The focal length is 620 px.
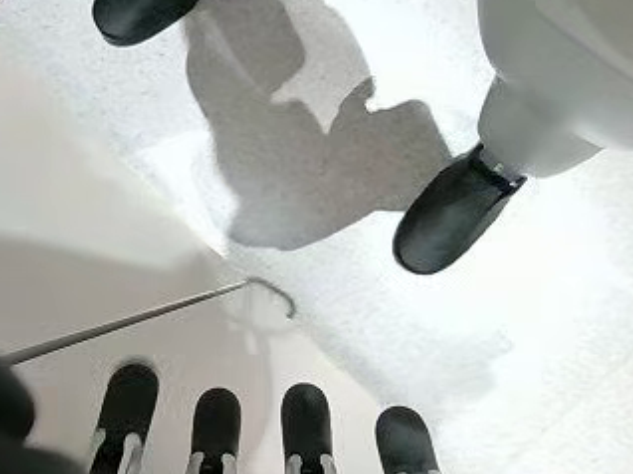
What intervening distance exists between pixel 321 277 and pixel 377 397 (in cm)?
12.6

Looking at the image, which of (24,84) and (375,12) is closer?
(24,84)

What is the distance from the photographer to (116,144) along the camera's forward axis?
23.41 inches

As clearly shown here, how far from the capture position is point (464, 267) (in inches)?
23.75

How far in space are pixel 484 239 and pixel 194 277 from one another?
0.326 meters

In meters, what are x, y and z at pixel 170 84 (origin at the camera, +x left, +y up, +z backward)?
(0.140, 0.144, -0.593)

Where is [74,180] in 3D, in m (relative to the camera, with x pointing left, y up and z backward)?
(0.131, 0.031, -0.329)

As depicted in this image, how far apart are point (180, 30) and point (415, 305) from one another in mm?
341

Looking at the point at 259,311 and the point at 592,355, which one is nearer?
the point at 259,311

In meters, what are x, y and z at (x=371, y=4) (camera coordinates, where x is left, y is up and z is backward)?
(-0.046, 0.210, -0.607)

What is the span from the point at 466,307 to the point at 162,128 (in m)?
0.333

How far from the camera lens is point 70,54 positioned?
589 mm

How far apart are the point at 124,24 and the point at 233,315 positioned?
34.6 cm

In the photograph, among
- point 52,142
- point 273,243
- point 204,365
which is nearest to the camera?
point 204,365

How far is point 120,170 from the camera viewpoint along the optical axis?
18.61 inches

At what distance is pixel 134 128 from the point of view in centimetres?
59.4

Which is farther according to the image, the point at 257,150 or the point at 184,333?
the point at 257,150

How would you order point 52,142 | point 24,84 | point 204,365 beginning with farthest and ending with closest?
point 24,84 > point 52,142 > point 204,365

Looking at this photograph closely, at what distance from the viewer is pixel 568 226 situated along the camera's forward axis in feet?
1.986

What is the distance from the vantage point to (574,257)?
1.983 ft

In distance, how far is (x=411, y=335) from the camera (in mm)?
600

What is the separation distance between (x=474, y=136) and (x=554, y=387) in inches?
9.45

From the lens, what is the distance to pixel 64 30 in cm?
58.9
